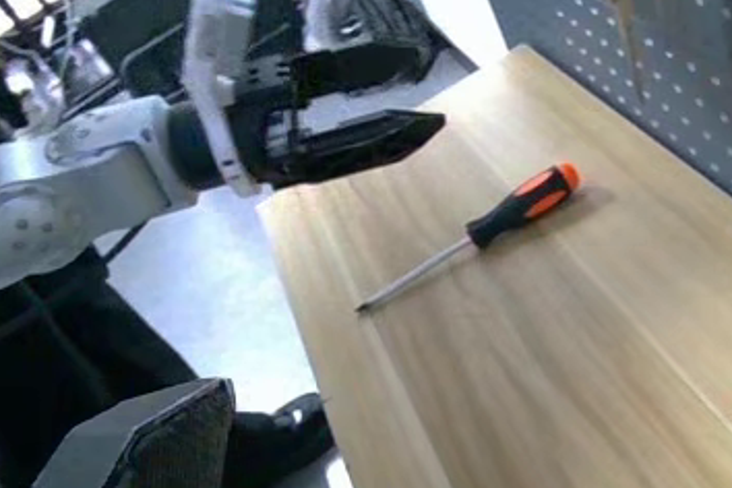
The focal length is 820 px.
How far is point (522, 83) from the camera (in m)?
0.72
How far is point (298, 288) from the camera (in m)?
0.65
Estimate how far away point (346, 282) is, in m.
0.63
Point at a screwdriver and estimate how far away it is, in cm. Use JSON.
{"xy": [553, 185], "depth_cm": 56.4}
